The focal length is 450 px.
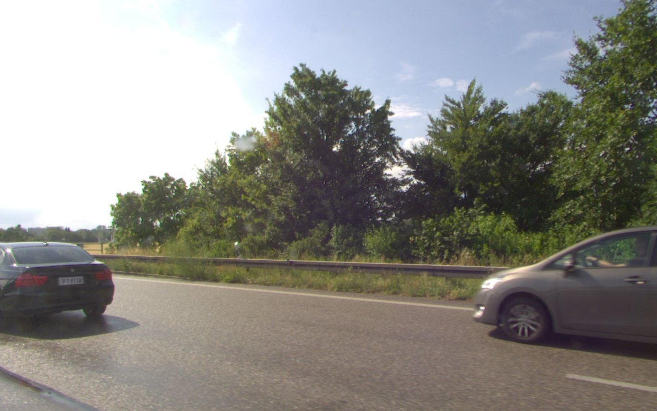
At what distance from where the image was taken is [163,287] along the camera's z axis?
14.3 meters

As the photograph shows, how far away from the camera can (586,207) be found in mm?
14025

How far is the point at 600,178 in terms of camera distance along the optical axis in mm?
12839

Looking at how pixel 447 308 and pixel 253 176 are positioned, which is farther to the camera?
pixel 253 176

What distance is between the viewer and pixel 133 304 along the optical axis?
34.2ft

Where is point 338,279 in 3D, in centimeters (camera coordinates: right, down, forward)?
(30, 214, 1344)

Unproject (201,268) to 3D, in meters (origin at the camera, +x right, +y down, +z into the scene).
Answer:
(-4.96, 2.40, 17.88)

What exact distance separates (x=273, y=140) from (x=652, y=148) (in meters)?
14.7

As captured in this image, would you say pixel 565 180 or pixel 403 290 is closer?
pixel 403 290

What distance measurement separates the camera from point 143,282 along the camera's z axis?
15869 millimetres

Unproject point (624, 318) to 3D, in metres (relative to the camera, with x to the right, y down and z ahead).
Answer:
(3.66, 1.33, 5.28)

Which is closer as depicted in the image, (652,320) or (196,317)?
(652,320)

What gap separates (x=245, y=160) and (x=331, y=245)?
23.9ft

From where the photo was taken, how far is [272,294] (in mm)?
11971

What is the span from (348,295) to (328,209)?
754 centimetres

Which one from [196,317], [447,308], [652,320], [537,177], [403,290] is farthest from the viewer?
[537,177]

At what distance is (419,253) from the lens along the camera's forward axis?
1502 centimetres

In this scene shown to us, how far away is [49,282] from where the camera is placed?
24.2ft

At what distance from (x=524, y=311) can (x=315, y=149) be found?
536 inches

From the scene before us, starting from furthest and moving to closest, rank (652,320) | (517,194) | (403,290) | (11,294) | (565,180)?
(517,194) > (565,180) > (403,290) > (11,294) > (652,320)

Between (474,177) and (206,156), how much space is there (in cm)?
1504

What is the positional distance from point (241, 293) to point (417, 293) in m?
4.84

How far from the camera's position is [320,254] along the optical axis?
703 inches
